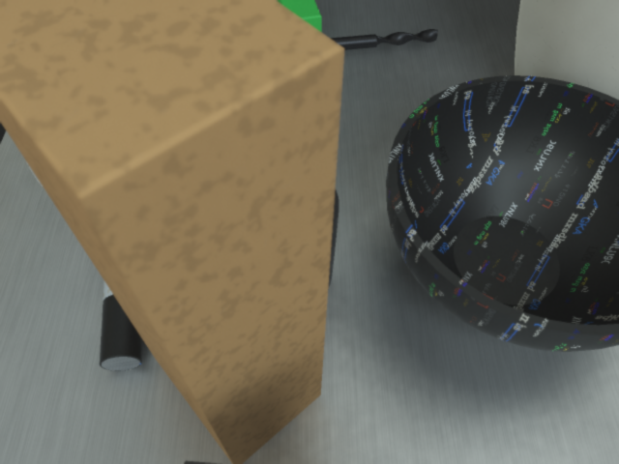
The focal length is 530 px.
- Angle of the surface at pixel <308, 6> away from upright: 90°
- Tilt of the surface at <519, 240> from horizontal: 0°
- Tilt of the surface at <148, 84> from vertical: 90°
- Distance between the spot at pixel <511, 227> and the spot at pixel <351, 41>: 17.4 cm
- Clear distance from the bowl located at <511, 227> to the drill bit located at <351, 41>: 11.9 cm
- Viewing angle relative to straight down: 34°
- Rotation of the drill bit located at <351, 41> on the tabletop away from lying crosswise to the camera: 8°
